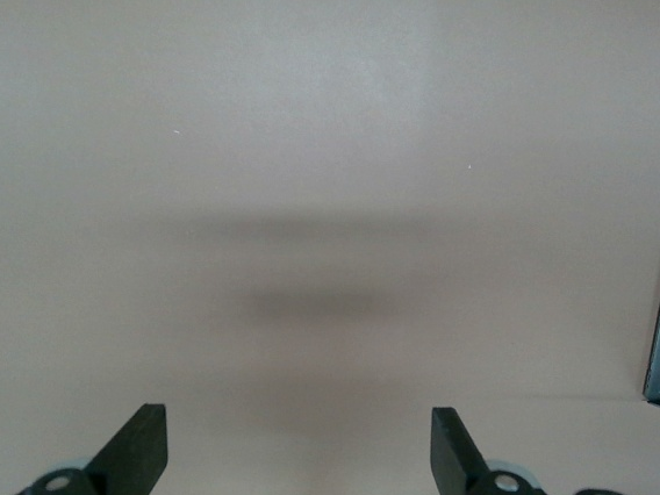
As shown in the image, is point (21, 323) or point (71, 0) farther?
point (21, 323)

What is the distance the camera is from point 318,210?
1.695ft

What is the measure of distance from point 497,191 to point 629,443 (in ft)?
1.284

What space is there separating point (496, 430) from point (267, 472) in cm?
30.7

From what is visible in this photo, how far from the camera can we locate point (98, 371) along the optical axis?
0.560 meters

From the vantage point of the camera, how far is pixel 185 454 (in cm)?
58.9

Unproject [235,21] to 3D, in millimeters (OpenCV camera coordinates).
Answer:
(-99, -237, 469)

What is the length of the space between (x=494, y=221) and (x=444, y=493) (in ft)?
1.422

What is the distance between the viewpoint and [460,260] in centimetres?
53.3

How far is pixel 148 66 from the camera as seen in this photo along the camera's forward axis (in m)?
0.478

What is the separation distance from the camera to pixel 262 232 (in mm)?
522

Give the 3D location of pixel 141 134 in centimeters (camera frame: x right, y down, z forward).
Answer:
(-20.9, -12.5, 49.4)

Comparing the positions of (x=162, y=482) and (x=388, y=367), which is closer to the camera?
(x=388, y=367)

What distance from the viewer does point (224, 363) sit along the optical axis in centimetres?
56.0

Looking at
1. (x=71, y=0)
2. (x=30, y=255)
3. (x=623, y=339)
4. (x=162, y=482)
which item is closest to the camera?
(x=71, y=0)

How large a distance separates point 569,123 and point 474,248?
0.564 ft

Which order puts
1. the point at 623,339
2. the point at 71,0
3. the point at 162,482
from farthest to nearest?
the point at 162,482, the point at 623,339, the point at 71,0

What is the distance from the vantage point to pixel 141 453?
130 mm

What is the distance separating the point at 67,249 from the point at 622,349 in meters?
0.687

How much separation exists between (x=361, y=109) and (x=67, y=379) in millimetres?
488

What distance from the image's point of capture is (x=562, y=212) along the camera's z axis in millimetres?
520

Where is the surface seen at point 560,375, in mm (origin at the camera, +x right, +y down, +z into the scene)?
(293, 163, 570)

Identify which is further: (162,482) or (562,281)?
(162,482)
